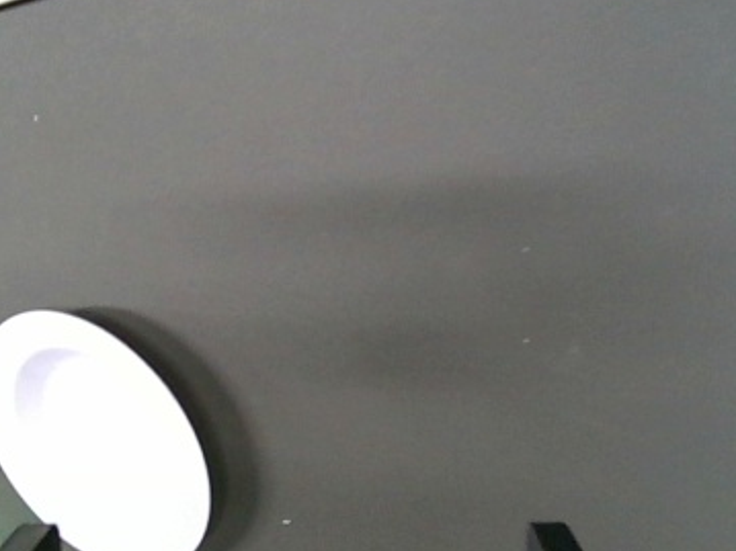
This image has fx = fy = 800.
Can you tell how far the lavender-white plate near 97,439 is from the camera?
612 millimetres.
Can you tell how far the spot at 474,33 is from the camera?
390 millimetres.
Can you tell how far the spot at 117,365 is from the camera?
538 millimetres.
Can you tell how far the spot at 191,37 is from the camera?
456 millimetres.
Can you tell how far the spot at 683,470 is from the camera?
429 millimetres.
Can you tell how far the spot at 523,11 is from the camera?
377 millimetres.
